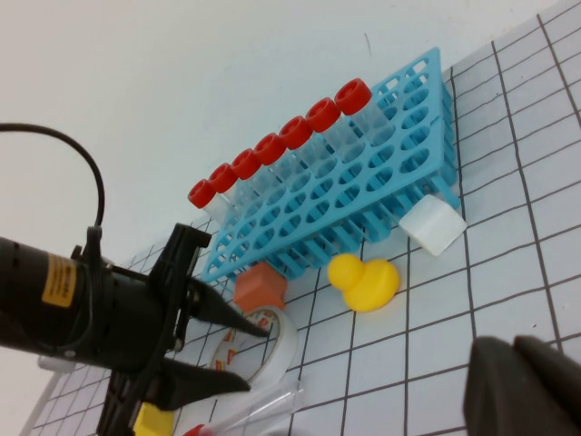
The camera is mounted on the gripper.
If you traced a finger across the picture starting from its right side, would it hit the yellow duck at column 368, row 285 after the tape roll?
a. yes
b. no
b. no
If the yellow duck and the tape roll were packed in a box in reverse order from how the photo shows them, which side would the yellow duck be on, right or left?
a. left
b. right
a. left
